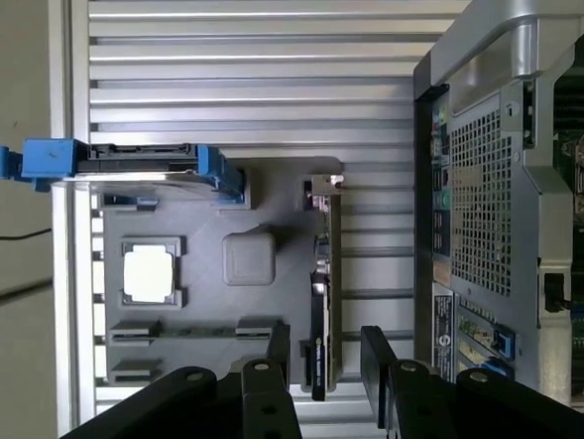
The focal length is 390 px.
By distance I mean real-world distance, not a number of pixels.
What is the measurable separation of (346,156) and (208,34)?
0.558 feet

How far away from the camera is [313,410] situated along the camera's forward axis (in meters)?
0.368

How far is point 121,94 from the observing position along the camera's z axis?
0.363 meters

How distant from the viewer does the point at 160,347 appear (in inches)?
14.23

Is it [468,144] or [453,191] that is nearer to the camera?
[468,144]

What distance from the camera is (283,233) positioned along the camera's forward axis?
1.173 ft

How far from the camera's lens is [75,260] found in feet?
1.206

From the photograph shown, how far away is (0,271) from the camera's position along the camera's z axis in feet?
4.005

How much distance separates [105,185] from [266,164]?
0.494 feet

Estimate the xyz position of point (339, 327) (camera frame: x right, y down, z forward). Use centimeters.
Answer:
(4.4, 9.9, 36.0)

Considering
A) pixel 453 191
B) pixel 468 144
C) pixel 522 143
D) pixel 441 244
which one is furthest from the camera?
pixel 441 244

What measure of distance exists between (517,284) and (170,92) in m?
0.319

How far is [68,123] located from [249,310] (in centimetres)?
24.2

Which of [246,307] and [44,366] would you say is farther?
[44,366]

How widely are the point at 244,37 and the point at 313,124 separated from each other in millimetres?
103

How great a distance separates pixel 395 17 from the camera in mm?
356

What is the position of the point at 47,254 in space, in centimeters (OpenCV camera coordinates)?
(-75.6, 10.9, 121.4)

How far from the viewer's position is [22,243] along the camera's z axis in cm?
121.4

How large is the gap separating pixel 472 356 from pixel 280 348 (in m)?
0.241

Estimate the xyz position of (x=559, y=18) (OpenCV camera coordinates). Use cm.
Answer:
(13.4, -10.0, 19.1)

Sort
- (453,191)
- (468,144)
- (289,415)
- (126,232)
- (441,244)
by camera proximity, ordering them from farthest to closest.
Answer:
(126,232)
(441,244)
(453,191)
(468,144)
(289,415)

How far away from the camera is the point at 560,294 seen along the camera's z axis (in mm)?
192

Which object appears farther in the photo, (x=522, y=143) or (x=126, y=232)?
(x=126, y=232)
